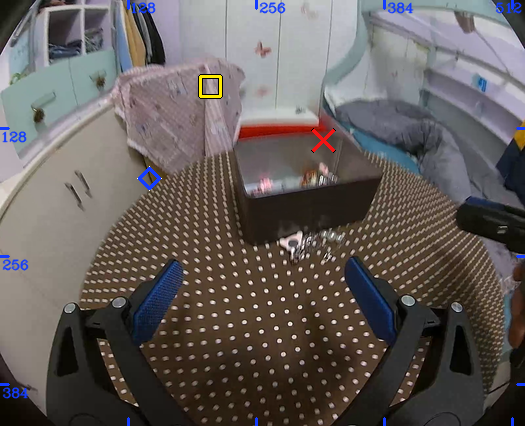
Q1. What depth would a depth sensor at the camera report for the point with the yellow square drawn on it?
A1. The photo places the point with the yellow square drawn on it at a depth of 0.727 metres.

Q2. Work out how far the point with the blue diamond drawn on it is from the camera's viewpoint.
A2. The depth of the point with the blue diamond drawn on it is 1.063 metres.

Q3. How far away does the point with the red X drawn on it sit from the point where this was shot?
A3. The point with the red X drawn on it appears at a camera distance of 0.239 metres.

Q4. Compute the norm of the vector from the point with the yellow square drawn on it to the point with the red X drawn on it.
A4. The distance separating the point with the yellow square drawn on it and the point with the red X drawn on it is roughly 0.704 metres.

